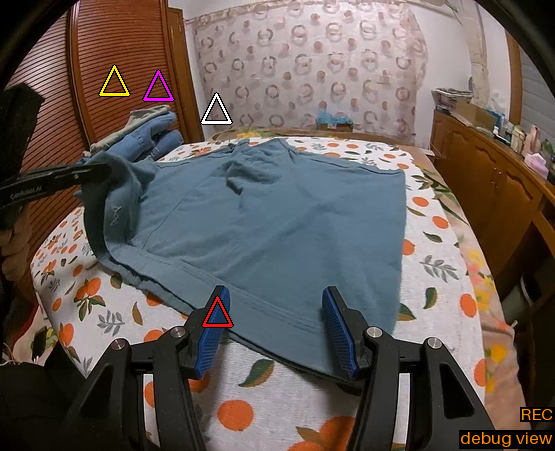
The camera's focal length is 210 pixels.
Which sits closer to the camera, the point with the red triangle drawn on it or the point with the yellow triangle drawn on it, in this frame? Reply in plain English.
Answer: That would be the point with the red triangle drawn on it.
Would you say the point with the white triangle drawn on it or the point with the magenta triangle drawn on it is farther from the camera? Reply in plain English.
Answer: The point with the white triangle drawn on it is further away.
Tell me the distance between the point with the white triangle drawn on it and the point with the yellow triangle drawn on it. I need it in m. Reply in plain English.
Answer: ~1.34 m
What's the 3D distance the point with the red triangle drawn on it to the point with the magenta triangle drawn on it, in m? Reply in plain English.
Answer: My estimate is 1.45 m.
